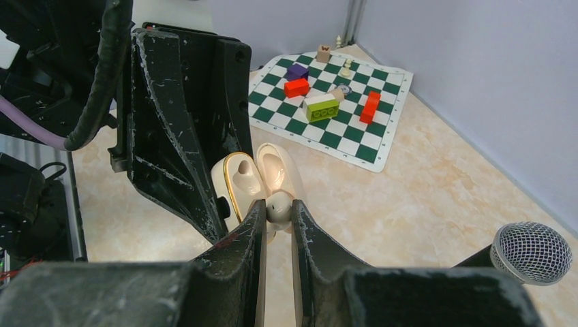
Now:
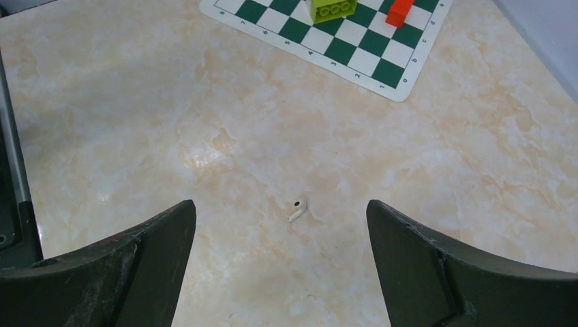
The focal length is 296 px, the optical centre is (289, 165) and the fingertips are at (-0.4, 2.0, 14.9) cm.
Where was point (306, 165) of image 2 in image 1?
[315, 219]
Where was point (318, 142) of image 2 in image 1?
[322, 202]
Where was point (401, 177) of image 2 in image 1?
[388, 225]
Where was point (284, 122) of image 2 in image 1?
[295, 189]
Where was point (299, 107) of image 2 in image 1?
[305, 178]
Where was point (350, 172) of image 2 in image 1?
[349, 223]
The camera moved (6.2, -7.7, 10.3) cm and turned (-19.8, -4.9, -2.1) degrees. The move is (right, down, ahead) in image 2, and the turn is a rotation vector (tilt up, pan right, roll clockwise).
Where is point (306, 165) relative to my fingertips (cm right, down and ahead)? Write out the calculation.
Same point in image 1: (315, 219)
Lens distortion: small
With the camera's turn undone = (315, 219) rotated by (19.8, 4.9, 2.1) degrees = (341, 117)
Shift in y = 117 - 165 = -48 px
Pixels from centre = 117 - 165 = -48 px
Depth = (focal length × move down - pixels from centre × move ahead) / shift = (296 × (-7.7) - (-48) × 10.3) / (-48) = (-2279.2 - (-494.4)) / (-48) = -1784.8 / (-48) = 37.2 cm
Right of the camera = (x - centre x) × depth / focal length = (306 - 289) × 37.2 / 296 = 2.1 cm
Down from the camera = (y - centre y) × depth / focal length = (165 - 165) × 37.2 / 296 = 0.0 cm
Offset = (right, down, depth) - fingertips = (2.1, 0.0, 37.2) - (-0.4, 2.0, 14.9) = (2.5, -2.0, 22.3) cm
If I closed now, would that point be between the fingertips? no
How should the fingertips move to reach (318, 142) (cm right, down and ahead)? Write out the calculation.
Same point in image 1: (322, 202)
Lens distortion: small
With the camera's turn undone = (322, 202) rotated by (19.8, 4.9, 2.1) degrees = (349, 100)
Shift in y = 100 - 142 = -42 px
Pixels from centre = 100 - 165 = -65 px
Depth = (focal length × move down - pixels from centre × move ahead) / shift = (296 × (-7.7) - (-65) × 10.3) / (-42) = (-2279.2 - (-669.5)) / (-42) = -1609.7 / (-42) = 38.3 cm
Right of the camera = (x - centre x) × depth / focal length = (318 - 289) × 38.3 / 296 = 3.8 cm
Down from the camera = (y - centre y) × depth / focal length = (142 - 165) × 38.3 / 296 = -3.0 cm
Offset = (right, down, depth) - fingertips = (3.8, -3.0, 38.3) - (-0.4, 2.0, 14.9) = (4.2, -5.0, 23.4) cm
If I closed now, would that point be between the fingertips? no
